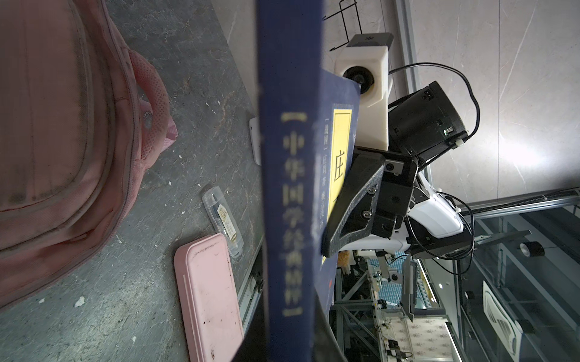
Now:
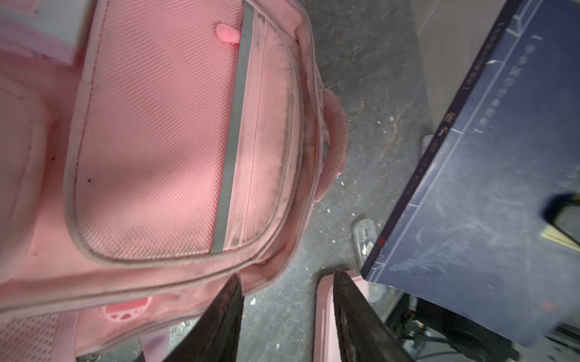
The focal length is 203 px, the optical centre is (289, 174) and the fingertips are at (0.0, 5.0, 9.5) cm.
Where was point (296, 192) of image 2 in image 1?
[115, 151]
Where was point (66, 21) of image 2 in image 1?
out of view
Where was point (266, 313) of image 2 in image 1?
[107, 310]
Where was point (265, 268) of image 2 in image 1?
[86, 240]
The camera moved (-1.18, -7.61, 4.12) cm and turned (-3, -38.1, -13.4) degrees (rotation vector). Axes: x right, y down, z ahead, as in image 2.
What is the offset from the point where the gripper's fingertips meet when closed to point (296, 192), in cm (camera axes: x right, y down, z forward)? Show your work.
Match in image 1: (115, 151)
Lens distortion: small
Corrected for the turn = (115, 151) rotated by (3, 38.1, 13.4) degrees = (287, 130)
Parallax in y = 130 - 192 = -62 px
Pixels from centre = 130 - 174 = -44 px
Depth = (focal length * move down - pixels from centre * move ahead) / parallax = (203 * (-7.61) - (-44) * 4.12) / (-62) = (-1544.83 - (-181.28)) / (-62) = -1363.55 / (-62) = 22.0 cm
Right of the camera = (x - centre x) * depth / focal length = (296 - 289) * 22.0 / 203 = 0.8 cm
Down from the camera = (y - centre y) * depth / focal length = (192 - 174) * 22.0 / 203 = 2.0 cm
Offset = (right, down, depth) - fingertips = (0.8, 2.0, 22.0) - (0.0, 5.0, 9.5) = (0.8, -3.0, 12.5) cm
Would closing now pinch that exact spot? no
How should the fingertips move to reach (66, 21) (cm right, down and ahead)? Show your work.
Match in image 1: out of view, so can't triangulate
Estimated depth ≈ 11.9 cm
Right of the camera ≈ -13.2 cm
Down from the camera ≈ -8.5 cm
Offset = (right, down, depth) - fingertips = (-13.2, -8.5, 11.9) - (0.0, 5.0, 9.5) = (-13.2, -13.5, 2.4) cm
Would closing now pinch that exact spot? no
